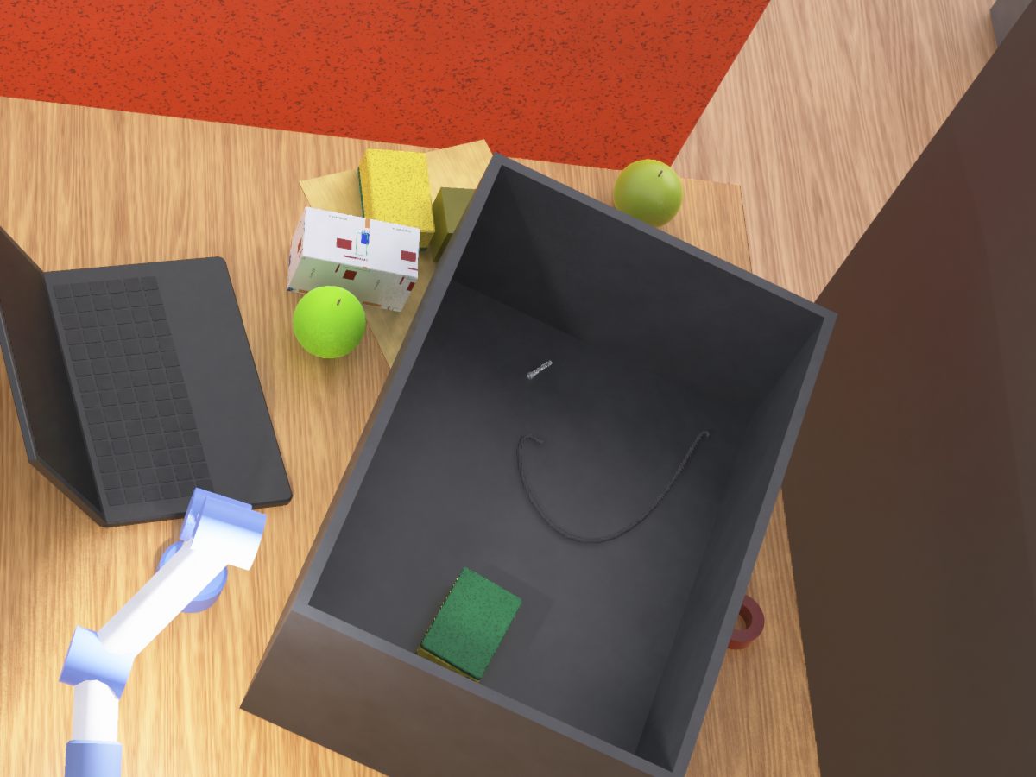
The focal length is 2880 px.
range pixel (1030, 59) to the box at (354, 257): 76 cm
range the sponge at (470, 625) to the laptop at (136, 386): 43 cm
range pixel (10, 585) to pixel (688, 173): 167 cm
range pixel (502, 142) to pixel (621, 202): 36 cm
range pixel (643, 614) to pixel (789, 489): 67 cm
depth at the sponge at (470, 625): 292 cm
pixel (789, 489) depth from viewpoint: 366 cm
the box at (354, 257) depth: 307 cm
